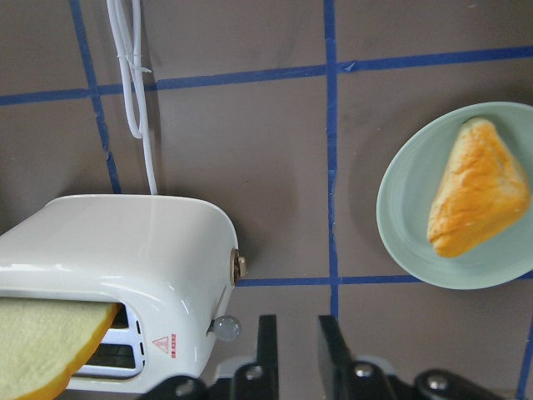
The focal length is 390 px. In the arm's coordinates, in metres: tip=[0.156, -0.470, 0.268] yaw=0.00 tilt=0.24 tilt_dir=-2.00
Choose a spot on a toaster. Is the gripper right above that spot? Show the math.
Toaster: pixel (160, 256)
Where the gripper would land: (304, 176)
Gap right in the picture ≈ -0.116 m
Gap up in the picture ≈ -0.035 m
Picture right, in the arm's axes = (cos(yaw), sin(yaw)) = (cos(0.00), sin(0.00)) = (1.000, 0.000)
Picture up, in the arm's axes = (-sin(yaw), cos(yaw)) = (0.000, 1.000)
Move = gap right * picture right + gap up * picture up = -0.116 * (1.000, 0.000) + (-0.035) * (0.000, 1.000) = (-0.116, -0.035) m
New position = tip + move = (0.156, -0.470) + (-0.116, -0.035) = (0.040, -0.505) m
Distance to move = sqrt((-0.116)^2 + (-0.035)^2) = 0.121 m
Lined up (within 0.02 m)? 0.121 >= 0.02, so no
